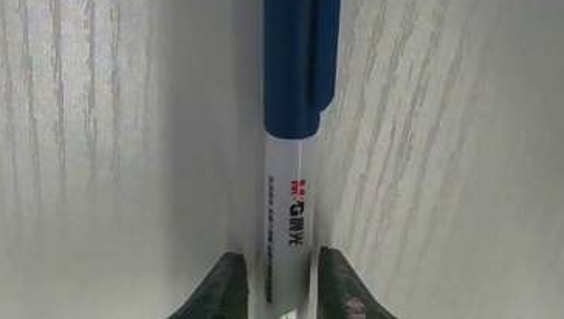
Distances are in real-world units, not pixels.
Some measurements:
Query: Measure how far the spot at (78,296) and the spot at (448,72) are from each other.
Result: 9.4 centimeters
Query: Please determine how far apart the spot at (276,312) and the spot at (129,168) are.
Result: 4.6 centimeters
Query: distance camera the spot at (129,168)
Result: 13.7 centimeters
